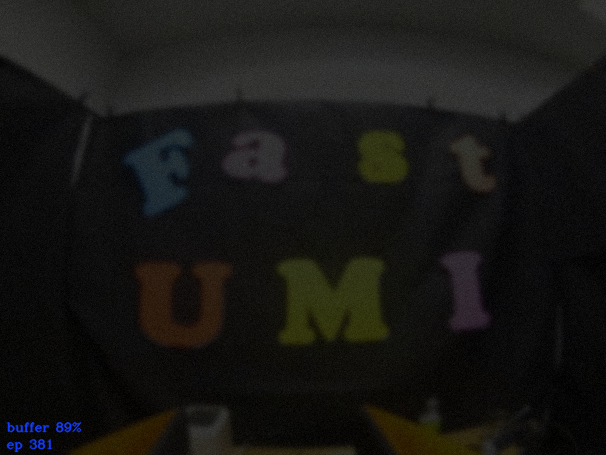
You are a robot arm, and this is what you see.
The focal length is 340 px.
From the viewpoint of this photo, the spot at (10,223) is 68.3 cm away.
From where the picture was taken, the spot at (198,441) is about 51.5 cm away.
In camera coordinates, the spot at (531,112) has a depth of 118.8 cm.
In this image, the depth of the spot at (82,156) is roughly 103.8 cm.
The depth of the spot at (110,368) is 81.7 cm.
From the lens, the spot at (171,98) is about 147.6 cm away.
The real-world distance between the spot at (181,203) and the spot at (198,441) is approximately 80.7 cm.
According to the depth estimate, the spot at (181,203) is 103.4 cm from the camera.
